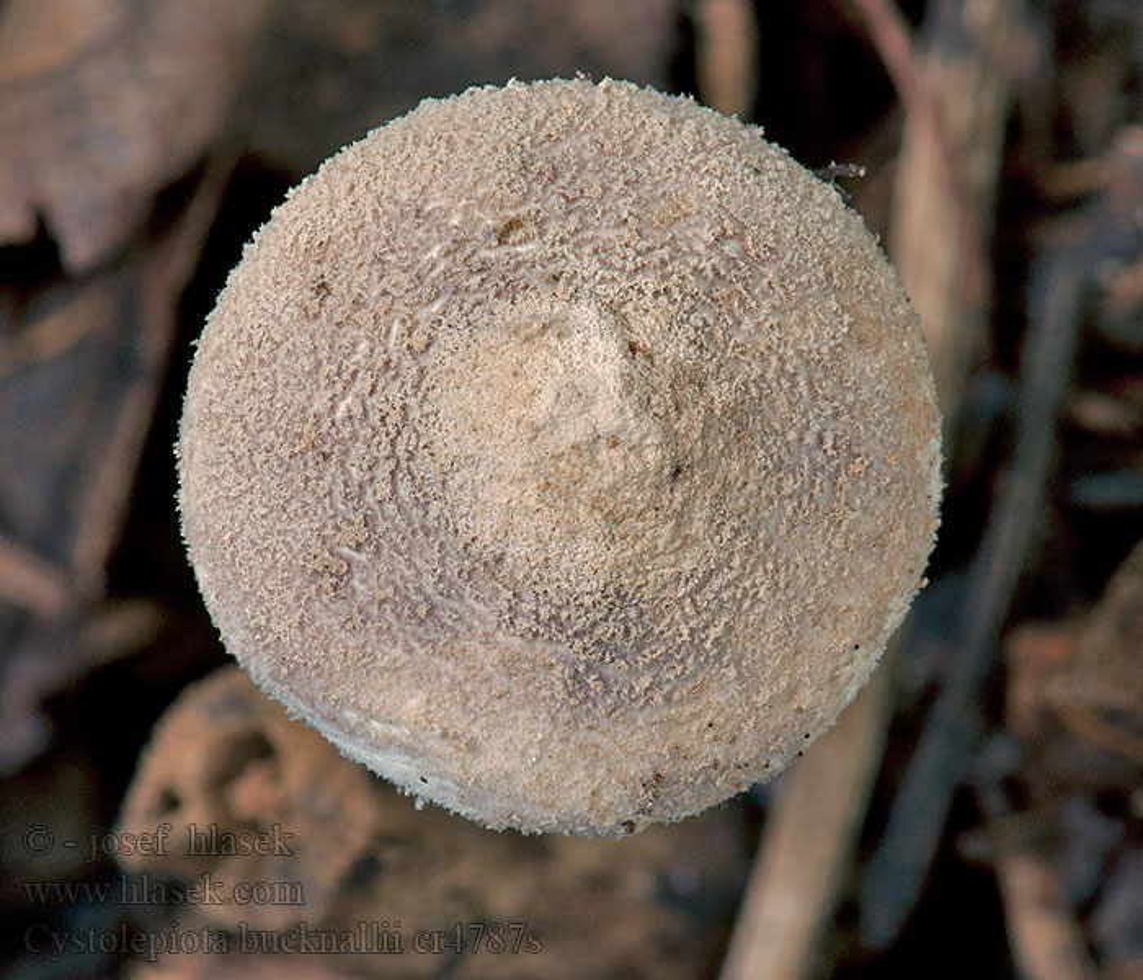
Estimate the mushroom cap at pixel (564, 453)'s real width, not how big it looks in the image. 2.6 centimeters.
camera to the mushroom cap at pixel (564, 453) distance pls 5.5 centimeters.
